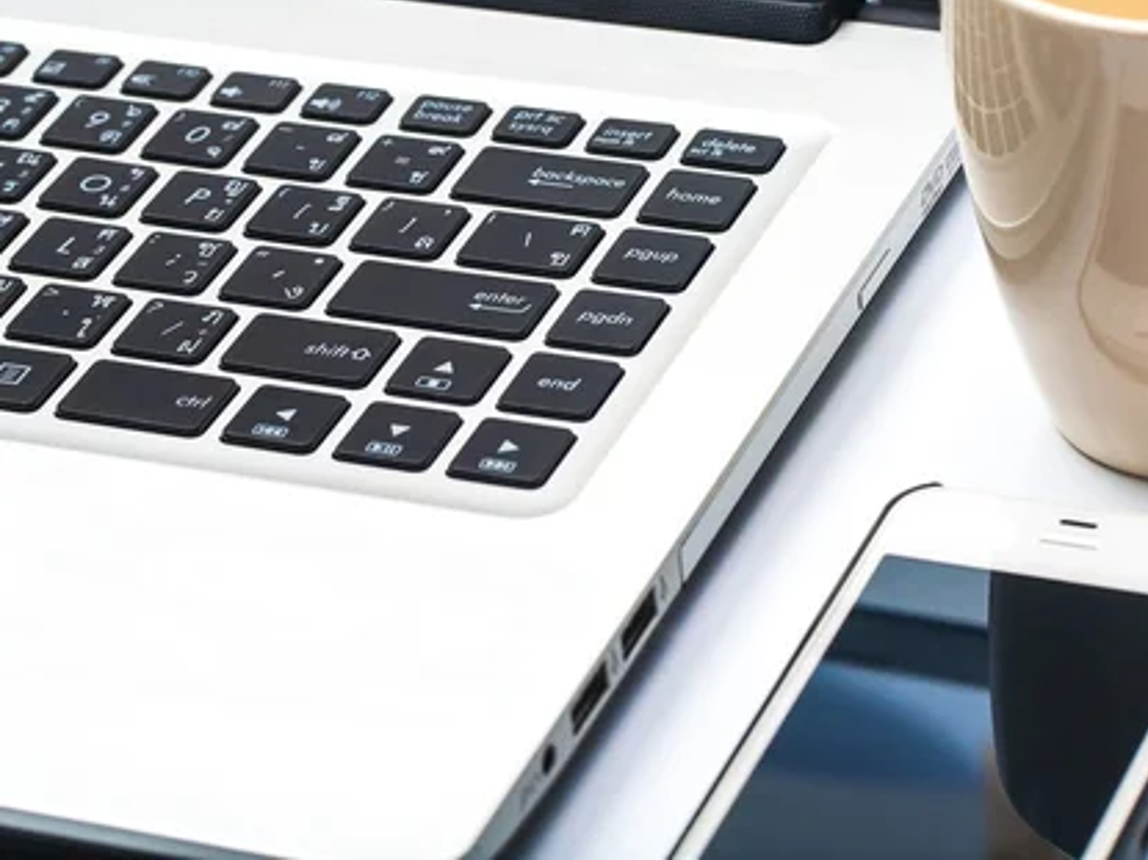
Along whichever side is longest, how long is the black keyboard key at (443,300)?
Approx. 39 mm

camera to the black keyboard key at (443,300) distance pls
Approx. 671 mm

